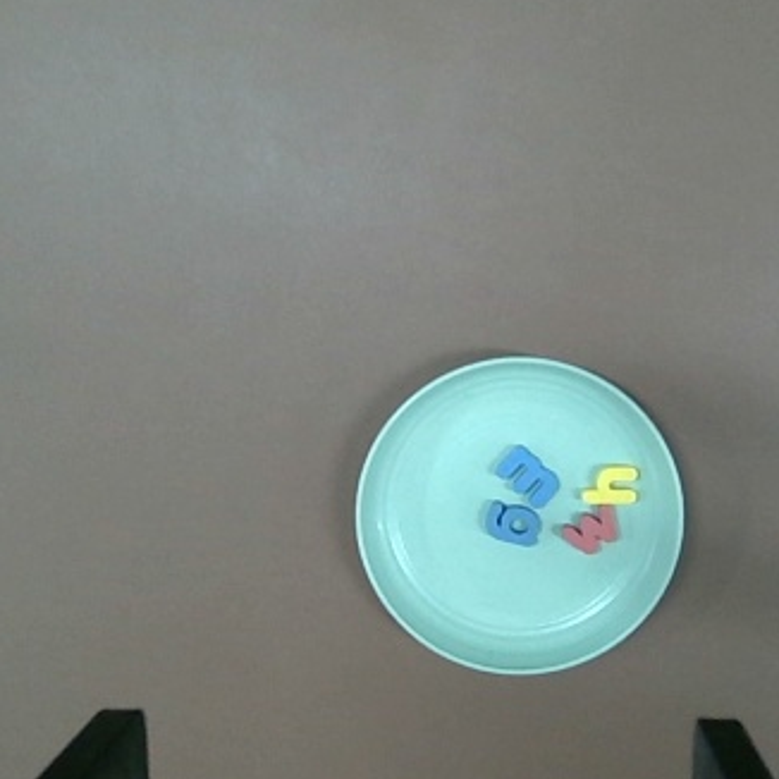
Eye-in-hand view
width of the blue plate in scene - 19.9 cm
